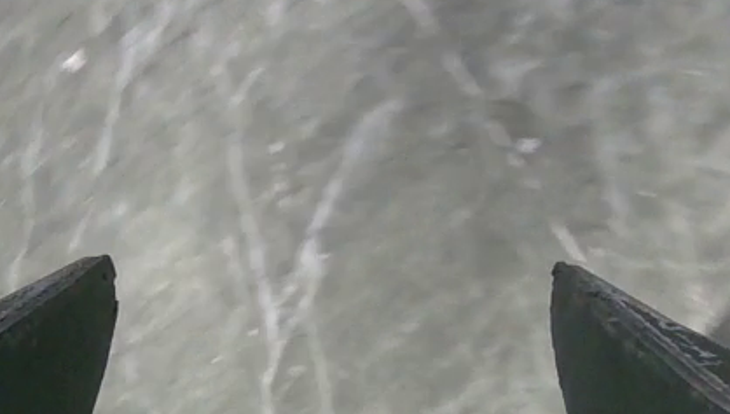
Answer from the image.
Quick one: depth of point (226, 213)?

about 39.3 centimetres

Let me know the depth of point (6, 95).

about 43.3 centimetres

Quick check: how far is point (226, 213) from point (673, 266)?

about 22.0 centimetres

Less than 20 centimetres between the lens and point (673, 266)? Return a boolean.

false

